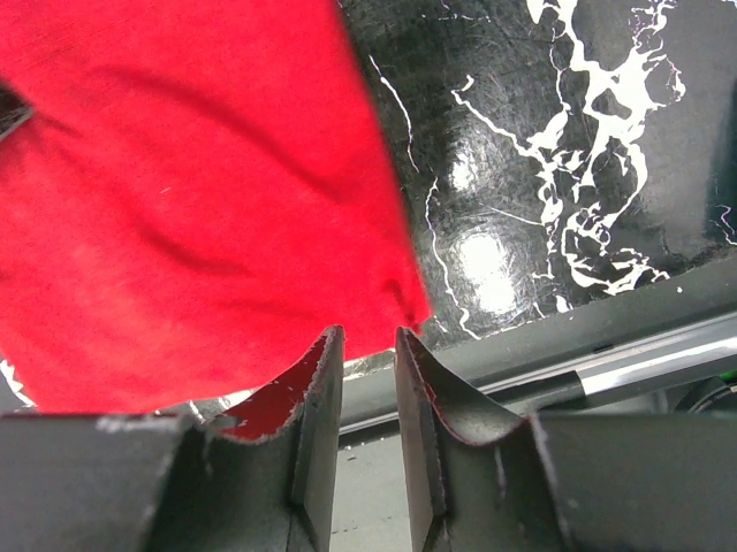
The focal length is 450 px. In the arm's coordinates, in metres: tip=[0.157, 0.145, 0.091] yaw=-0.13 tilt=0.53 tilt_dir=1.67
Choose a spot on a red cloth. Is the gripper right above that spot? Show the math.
Red cloth: pixel (200, 204)
Where the gripper would land: (389, 267)
Offset right in the image ≈ -0.088 m
Offset up in the image ≈ 0.031 m
Image right, in the arm's axes = (cos(yaw), sin(yaw)) = (cos(-0.13), sin(-0.13)) = (0.992, -0.130)
Image up, in the arm's axes = (-sin(yaw), cos(yaw)) = (0.130, 0.992)
Move = offset right · image right + offset up · image up = -0.088 · (0.992, -0.130) + 0.031 · (0.130, 0.992) = (-0.083, 0.042) m
Target = tip + move = (0.157, 0.145) + (-0.083, 0.042) = (0.074, 0.187) m
Length of the move = √((-0.083)² + 0.042²) = 0.093 m
Lined up (within 0.02 m)? 0.093 ≥ 0.02, so no
